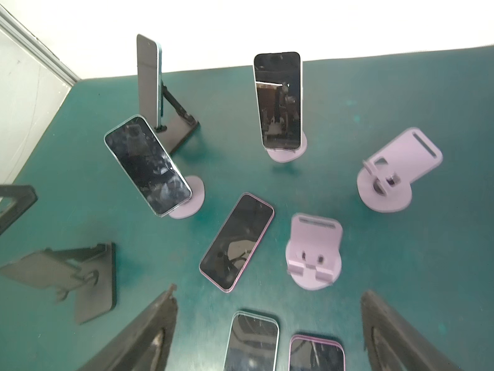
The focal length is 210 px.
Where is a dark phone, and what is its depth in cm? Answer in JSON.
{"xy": [277, 68], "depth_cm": 30.0}
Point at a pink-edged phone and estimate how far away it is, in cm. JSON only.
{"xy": [317, 356], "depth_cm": 28.3}
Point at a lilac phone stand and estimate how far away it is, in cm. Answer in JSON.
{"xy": [411, 156], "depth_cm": 28.8}
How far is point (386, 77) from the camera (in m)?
0.46
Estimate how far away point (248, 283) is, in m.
0.34
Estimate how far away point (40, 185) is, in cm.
51.1
